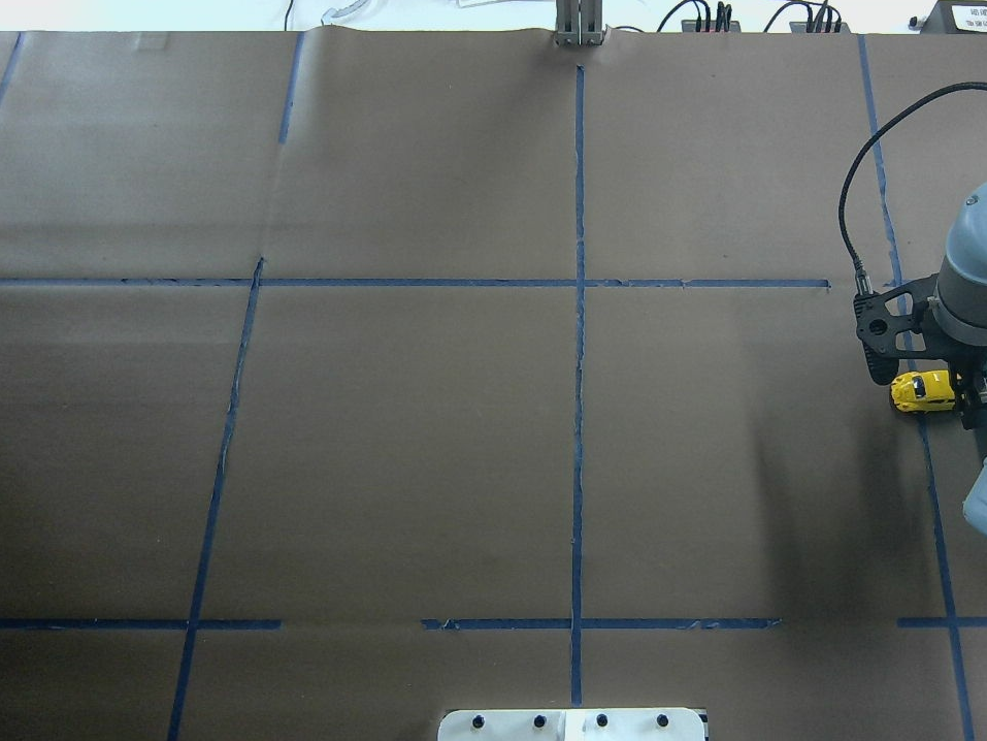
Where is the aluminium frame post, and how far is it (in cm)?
(578, 21), 99.3 cm
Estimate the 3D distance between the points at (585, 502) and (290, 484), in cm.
33.0
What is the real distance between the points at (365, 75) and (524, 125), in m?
0.242
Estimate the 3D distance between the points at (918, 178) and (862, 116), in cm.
11.6
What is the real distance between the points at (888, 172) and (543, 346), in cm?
51.9
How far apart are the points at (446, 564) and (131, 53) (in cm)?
85.9
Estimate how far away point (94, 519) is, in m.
0.789
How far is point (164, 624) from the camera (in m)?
0.754
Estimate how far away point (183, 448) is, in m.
0.820
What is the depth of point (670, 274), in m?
0.903
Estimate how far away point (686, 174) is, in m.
0.955
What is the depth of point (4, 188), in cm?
93.5
